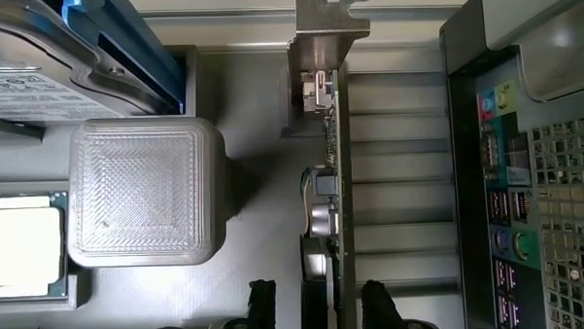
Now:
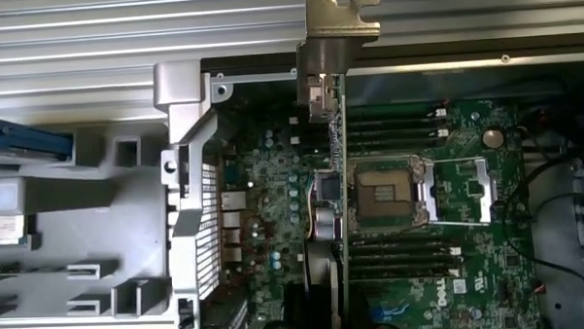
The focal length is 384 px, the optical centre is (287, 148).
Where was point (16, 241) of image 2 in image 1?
[42, 290]
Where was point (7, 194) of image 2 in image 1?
[145, 183]
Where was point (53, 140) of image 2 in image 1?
[164, 62]
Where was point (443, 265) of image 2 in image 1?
out of view
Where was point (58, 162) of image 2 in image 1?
[154, 116]
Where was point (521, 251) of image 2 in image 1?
out of view
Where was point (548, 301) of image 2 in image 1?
out of view
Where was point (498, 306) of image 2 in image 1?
out of view
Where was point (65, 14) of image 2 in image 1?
out of view
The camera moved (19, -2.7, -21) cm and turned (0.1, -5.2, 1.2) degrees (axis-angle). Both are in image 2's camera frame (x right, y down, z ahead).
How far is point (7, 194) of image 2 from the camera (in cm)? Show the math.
Same point in image 1: (145, 183)
Lens distortion: small
Without the rotation = (145, 183) rotated by (-0.1, 5.2, -1.2) degrees = (184, 185)
Disparity in x = 184 - 7 = 177 px
Pixels from centre = 184 - 287 = -103 px
Depth = (focal length * move right - pixels from centre * move ahead) / disparity = (384 * 19 - (-103) * (-21)) / 177 = (7296 - 2163) / 177 = 5133 / 177 = 29.0 cm
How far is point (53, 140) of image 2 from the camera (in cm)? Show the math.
Same point in image 1: (164, 62)
Lens distortion: small
Without the rotation = (164, 62) rotated by (-0.1, 5.2, -1.2) degrees = (200, 67)
Disparity in x = 200 - 53 = 147 px
Pixels from centre = 200 - 287 = -87 px
Depth = (focal length * move right - pixels from centre * move ahead) / disparity = (384 * 19 - (-87) * (-21)) / 147 = (7296 - 1827) / 147 = 5469 / 147 = 37.2 cm
